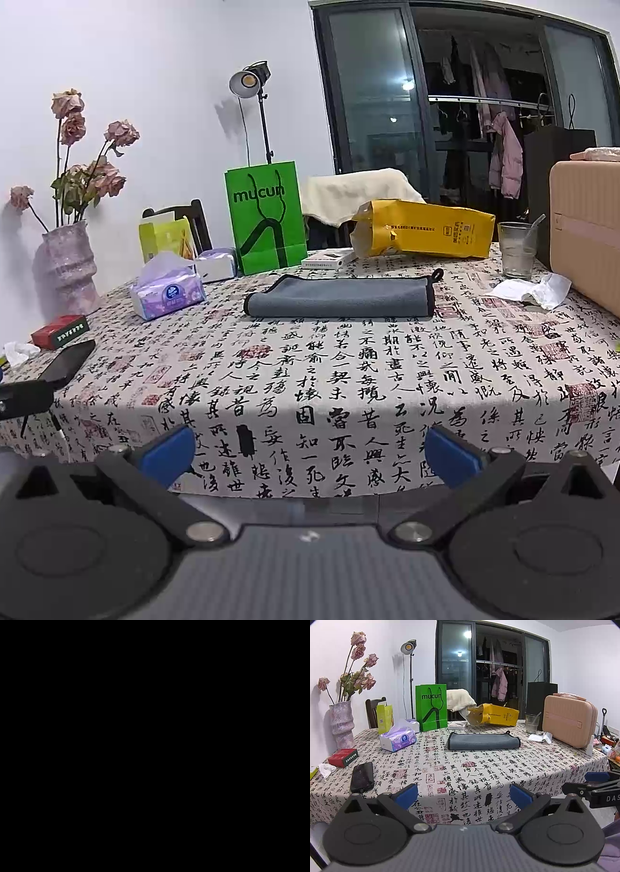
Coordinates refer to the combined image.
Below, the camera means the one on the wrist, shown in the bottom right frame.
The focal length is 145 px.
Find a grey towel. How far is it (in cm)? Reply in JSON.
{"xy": [483, 741], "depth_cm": 58.6}
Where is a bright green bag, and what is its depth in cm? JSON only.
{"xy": [431, 707], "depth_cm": 78.2}
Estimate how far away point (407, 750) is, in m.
0.543
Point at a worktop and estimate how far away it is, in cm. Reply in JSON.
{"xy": [484, 767], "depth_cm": 42.6}
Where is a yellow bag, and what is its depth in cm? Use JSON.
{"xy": [496, 715], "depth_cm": 81.0}
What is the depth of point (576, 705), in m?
0.492
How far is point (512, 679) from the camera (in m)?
3.535
